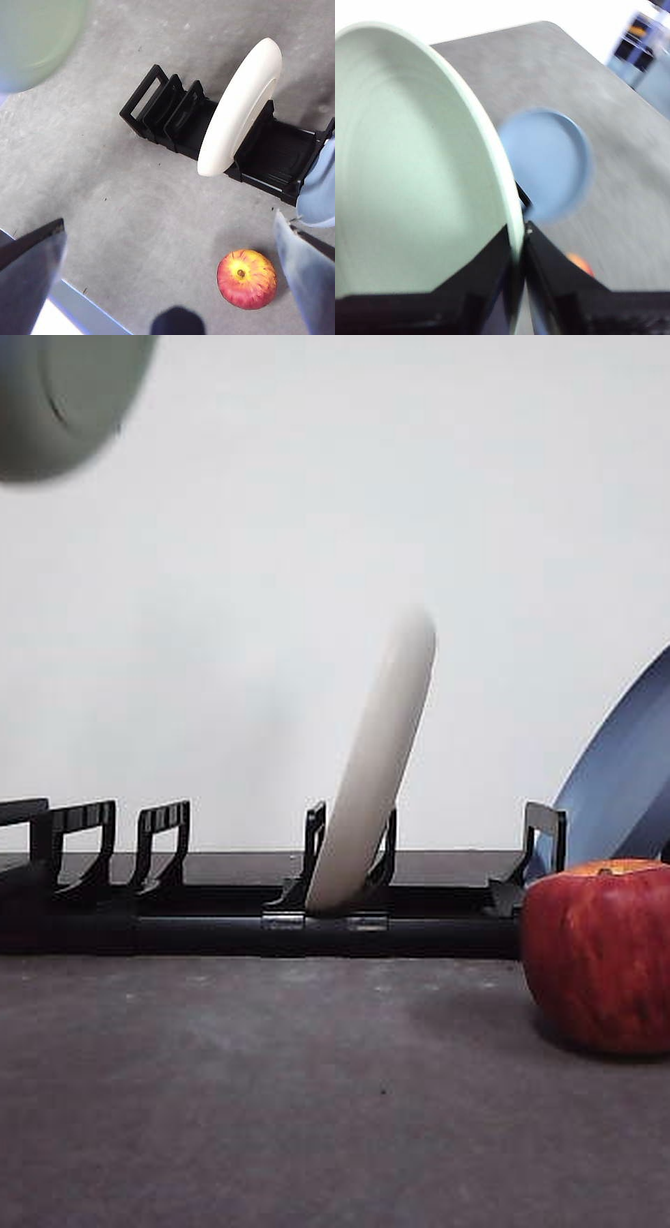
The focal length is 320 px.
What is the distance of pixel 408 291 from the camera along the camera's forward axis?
0.640 ft

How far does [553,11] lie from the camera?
3.387 feet

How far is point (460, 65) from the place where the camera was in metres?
0.803

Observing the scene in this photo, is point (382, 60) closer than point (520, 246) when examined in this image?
No

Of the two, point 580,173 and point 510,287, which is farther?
point 580,173

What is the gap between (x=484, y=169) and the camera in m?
0.152

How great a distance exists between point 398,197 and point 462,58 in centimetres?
69.3

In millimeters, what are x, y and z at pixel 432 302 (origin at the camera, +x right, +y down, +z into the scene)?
(-12, 24, 56)

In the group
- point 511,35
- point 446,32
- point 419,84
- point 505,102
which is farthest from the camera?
point 511,35

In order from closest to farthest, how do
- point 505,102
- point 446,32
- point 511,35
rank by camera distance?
point 505,102
point 446,32
point 511,35

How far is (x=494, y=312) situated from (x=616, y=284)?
0.542 metres

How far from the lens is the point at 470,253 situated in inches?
6.66

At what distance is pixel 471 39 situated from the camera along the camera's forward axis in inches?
34.55

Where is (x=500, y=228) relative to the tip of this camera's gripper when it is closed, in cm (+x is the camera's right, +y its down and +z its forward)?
(-0.8, 0.1, 1.7)

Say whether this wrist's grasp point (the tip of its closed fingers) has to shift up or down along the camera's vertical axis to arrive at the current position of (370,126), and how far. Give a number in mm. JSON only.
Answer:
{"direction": "up", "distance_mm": 52}

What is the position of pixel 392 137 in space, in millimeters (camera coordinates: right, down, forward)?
(-65, -17, 191)

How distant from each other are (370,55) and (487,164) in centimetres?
9.0

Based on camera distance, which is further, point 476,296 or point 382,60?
point 382,60

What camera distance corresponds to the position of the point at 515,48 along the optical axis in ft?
2.962

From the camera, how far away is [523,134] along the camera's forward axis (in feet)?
1.868

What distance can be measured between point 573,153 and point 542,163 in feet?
0.197

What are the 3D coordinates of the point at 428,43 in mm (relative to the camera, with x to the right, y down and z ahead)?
(-185, -312, 814)

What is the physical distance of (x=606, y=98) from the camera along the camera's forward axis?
87.4cm

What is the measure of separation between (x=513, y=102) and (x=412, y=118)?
0.612 m

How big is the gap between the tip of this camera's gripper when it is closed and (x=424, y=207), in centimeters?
7.3

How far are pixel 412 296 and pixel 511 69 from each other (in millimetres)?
839

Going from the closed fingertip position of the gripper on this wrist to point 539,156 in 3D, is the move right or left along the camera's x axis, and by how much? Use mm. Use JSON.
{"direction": "right", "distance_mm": 58}
